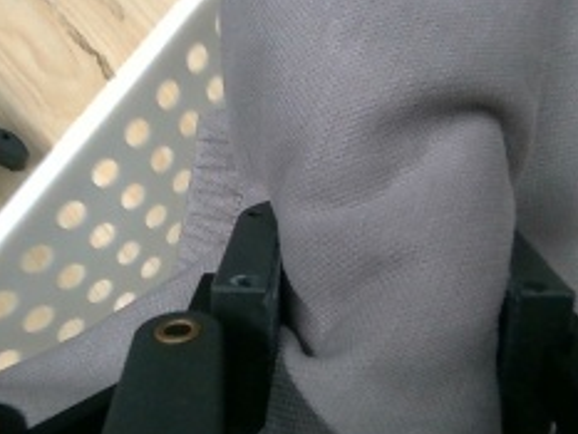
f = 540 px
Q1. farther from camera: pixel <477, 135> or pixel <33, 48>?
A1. pixel <33, 48>

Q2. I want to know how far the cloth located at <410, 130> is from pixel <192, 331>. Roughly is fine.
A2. 0.04 m

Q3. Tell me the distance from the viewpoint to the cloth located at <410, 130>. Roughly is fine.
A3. 0.07 m

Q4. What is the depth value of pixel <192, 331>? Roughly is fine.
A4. 0.07 m

